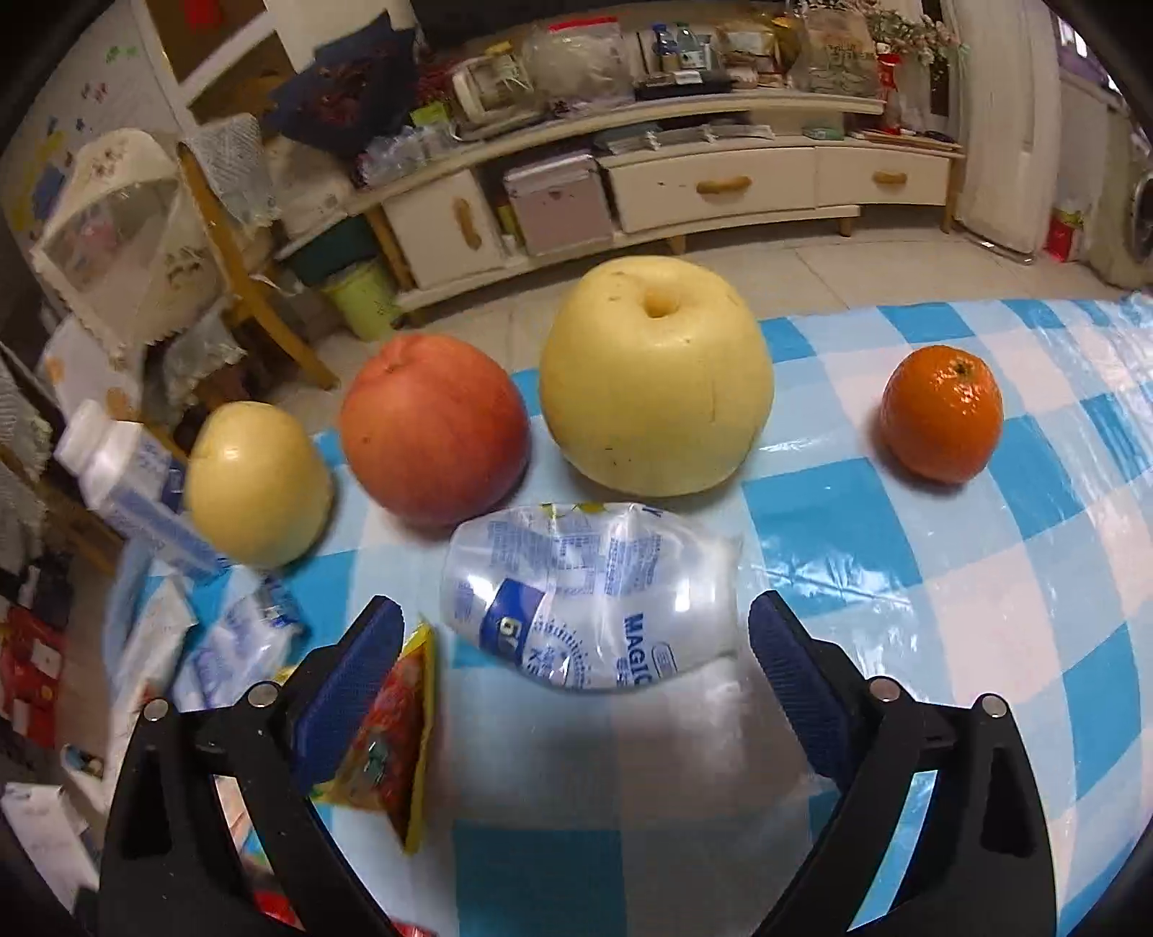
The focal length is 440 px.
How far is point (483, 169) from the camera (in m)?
0.868
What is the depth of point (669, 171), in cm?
86.2
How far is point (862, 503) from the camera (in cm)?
13.9
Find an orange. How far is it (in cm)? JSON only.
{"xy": [942, 414], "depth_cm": 10.7}
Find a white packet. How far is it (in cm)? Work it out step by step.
Position in the image: (590, 597)
Edge pixels: (590, 504), (590, 688)
Size in pixels = 688 - 504 = 184 px
Actual size: about 5.9 cm
Depth = focal length * actual size / size in pixels = 440 * 5.9 / 184 = 14.1 cm
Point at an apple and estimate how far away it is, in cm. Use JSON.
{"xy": [654, 359], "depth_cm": 11.6}
